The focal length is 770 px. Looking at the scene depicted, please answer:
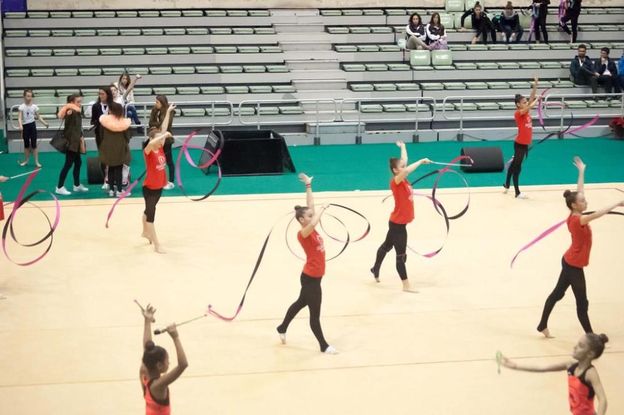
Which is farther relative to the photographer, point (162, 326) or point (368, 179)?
point (368, 179)

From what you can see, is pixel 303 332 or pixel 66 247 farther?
pixel 66 247

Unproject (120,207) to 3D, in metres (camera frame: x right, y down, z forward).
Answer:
(-3.04, 0.00, 12.23)

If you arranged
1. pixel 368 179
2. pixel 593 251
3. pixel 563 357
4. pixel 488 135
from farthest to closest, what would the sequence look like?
pixel 488 135, pixel 368 179, pixel 593 251, pixel 563 357

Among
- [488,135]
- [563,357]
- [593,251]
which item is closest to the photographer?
[563,357]

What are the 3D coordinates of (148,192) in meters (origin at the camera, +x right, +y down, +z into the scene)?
(-2.08, -0.19, 9.81)

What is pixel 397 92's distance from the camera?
2072 cm

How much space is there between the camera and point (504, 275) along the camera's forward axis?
29.7 ft

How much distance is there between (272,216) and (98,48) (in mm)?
11613

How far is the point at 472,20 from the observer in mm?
22938

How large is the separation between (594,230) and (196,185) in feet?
22.7

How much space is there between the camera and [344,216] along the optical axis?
38.1 ft

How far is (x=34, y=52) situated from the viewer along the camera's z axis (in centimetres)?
2047

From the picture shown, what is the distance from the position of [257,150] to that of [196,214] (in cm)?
337

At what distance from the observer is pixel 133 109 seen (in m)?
17.4

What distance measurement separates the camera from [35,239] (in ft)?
34.4

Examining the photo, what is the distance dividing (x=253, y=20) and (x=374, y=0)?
4.22 m

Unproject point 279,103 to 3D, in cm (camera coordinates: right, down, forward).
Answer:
(-85, -274, 2039)

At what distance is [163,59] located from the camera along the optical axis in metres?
21.0

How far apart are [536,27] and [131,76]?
11906 millimetres

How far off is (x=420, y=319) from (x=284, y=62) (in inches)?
593

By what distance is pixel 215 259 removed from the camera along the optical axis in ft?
31.9
